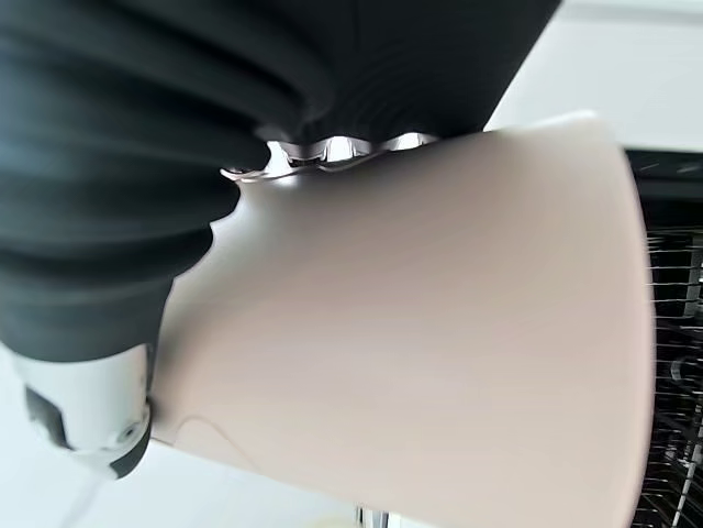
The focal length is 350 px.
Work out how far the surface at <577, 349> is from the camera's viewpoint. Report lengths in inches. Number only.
2.6

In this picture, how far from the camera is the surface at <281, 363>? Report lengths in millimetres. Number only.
83

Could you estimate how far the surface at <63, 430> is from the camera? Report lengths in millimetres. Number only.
77

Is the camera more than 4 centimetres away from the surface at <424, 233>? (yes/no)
Yes.

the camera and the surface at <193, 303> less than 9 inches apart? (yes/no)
Yes.

